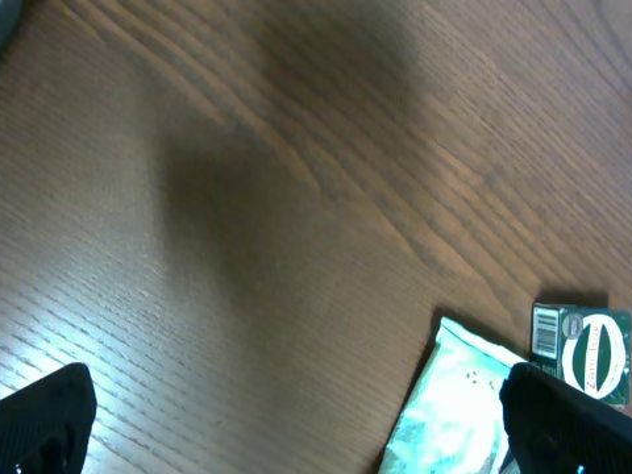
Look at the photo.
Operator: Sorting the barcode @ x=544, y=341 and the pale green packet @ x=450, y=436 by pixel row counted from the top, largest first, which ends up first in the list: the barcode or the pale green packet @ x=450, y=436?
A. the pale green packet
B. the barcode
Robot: A
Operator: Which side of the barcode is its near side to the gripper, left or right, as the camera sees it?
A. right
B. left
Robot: B
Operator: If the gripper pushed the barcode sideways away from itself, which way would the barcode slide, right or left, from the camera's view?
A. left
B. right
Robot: B
